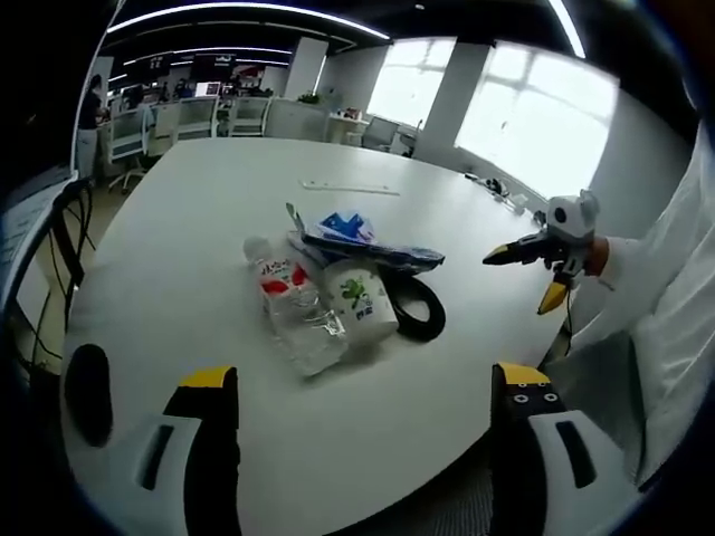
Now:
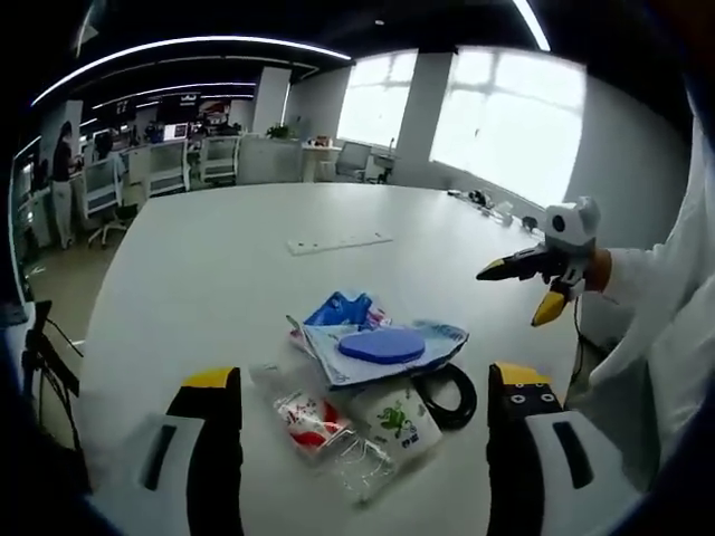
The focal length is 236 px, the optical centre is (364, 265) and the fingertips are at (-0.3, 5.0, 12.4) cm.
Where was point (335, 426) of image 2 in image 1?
[302, 282]
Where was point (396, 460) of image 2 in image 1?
[348, 336]
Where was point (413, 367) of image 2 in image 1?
[378, 253]
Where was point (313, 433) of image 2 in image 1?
[279, 283]
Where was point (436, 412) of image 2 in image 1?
[402, 317]
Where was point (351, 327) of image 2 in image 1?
[340, 233]
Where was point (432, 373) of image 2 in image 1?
[400, 274]
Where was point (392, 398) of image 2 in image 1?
[357, 272]
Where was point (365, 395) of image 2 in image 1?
[335, 267]
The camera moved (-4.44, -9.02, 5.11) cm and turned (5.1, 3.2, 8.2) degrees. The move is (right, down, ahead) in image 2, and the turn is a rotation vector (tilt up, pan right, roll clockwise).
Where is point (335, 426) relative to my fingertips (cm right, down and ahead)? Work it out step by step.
Same point in image 1: (302, 282)
Lens distortion: too large to triangulate
Estimated depth ≈ 16.3 cm
Right of the camera ≈ -2.4 cm
Down from the camera ≈ 13.4 cm
From the fingertips = (right, down, depth) - fingertips = (-2.4, 13.4, 16.3) - (-0.3, 5.0, 12.4) = (-2.1, 8.4, 3.9) cm
Between the fingers? no
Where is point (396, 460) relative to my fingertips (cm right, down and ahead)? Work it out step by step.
Same point in image 1: (348, 336)
Lens distortion: too large to triangulate
Estimated depth ≈ 15.7 cm
Right of the camera ≈ 2.8 cm
Down from the camera ≈ 17.6 cm
From the fingertips = (right, down, depth) - fingertips = (2.8, 17.6, 15.7) - (-0.3, 5.0, 12.4) = (3.1, 12.6, 3.3) cm
Between the fingers? no
